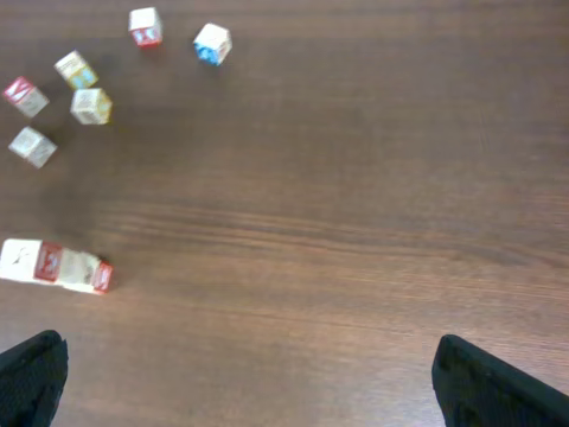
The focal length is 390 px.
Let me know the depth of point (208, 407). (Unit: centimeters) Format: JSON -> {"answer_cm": 35.1}
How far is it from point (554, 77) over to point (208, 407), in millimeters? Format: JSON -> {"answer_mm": 510}
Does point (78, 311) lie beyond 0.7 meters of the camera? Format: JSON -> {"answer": false}
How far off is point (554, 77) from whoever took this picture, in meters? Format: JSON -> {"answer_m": 0.458}
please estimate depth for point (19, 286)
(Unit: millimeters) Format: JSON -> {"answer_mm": 388}
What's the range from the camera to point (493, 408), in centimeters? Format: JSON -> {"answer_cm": 7.8}
